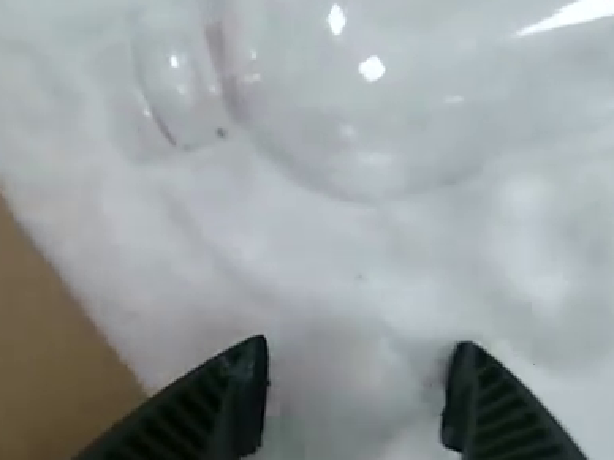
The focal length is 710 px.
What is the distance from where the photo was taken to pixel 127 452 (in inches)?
3.94

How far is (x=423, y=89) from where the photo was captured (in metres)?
0.122

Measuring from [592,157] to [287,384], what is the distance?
7.1 centimetres

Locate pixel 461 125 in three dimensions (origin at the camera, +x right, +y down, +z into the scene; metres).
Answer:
(0.026, -0.018, 0.123)

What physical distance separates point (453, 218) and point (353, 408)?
43mm

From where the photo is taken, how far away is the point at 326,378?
0.457 ft

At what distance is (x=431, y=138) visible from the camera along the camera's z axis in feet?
0.406

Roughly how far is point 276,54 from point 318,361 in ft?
0.190

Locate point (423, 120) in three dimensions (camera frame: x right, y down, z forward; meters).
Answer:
(0.020, -0.018, 0.123)

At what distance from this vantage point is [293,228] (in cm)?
13.2

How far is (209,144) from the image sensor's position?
13.0 centimetres

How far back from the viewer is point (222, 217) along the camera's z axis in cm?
13.4

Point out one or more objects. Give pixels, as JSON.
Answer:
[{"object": "capless clear bottle", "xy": [401, 52]}]

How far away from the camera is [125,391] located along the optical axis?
5.52 inches

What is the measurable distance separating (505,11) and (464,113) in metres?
0.017
